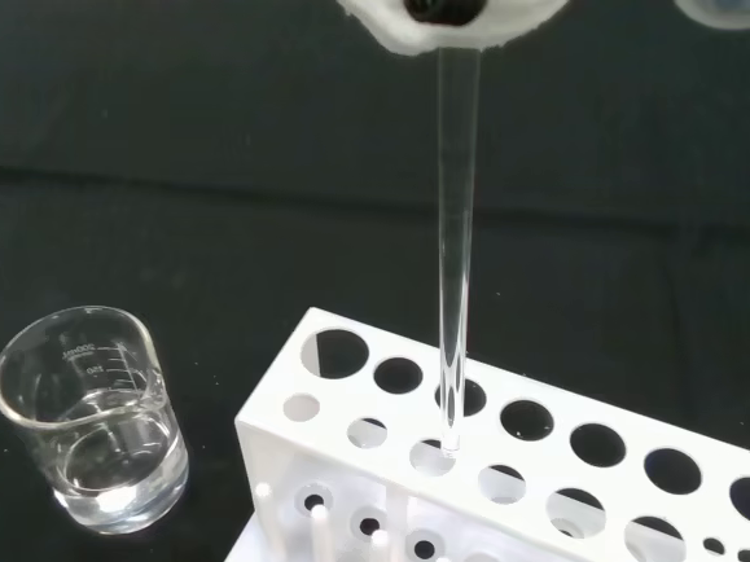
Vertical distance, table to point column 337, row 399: 0.089 m.
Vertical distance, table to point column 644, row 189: 0.000 m.
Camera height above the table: 0.366 m.
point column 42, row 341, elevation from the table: 0.090 m.
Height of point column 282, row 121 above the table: 0.000 m.
